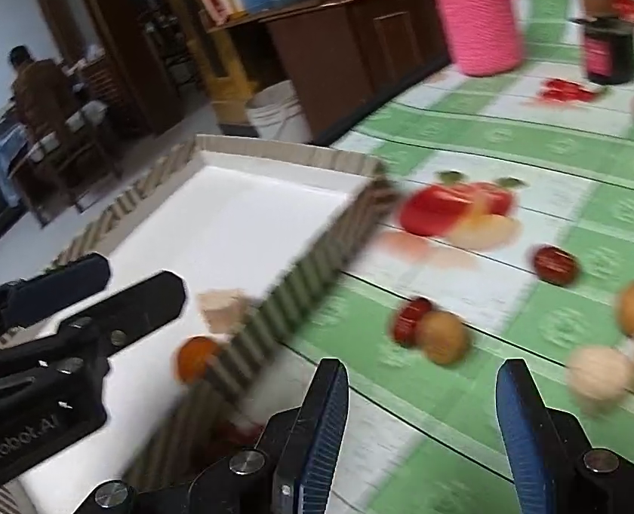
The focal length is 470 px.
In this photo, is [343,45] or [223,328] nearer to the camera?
[223,328]

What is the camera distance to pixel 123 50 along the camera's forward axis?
324.3 centimetres

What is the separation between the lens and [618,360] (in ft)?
0.516

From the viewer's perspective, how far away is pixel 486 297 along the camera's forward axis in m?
0.234

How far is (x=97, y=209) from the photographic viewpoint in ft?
9.456

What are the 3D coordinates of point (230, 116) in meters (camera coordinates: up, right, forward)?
(0.732, -0.477, 2.364)

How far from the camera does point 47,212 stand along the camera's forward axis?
10.799 feet

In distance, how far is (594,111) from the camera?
32.7 cm

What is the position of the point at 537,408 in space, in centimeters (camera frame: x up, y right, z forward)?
(-3.3, 4.6, 8.7)

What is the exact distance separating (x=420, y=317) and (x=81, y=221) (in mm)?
3129

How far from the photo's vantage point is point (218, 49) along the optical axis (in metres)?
2.048

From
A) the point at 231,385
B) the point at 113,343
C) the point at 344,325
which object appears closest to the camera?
the point at 113,343

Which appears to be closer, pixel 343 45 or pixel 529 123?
pixel 529 123

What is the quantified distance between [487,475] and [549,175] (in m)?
0.213

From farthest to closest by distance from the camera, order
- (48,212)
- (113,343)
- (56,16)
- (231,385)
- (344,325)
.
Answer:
(56,16) > (48,212) > (344,325) > (231,385) > (113,343)

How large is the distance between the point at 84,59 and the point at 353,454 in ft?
14.886

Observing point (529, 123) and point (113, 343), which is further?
point (529, 123)

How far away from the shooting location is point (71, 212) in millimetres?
3099

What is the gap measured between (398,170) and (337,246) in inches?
4.43

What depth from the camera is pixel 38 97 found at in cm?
261.6

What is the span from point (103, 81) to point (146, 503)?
13.487ft

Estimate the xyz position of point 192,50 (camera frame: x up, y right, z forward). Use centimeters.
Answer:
(105.9, -69.0, 221.1)

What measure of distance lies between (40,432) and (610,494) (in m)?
0.125
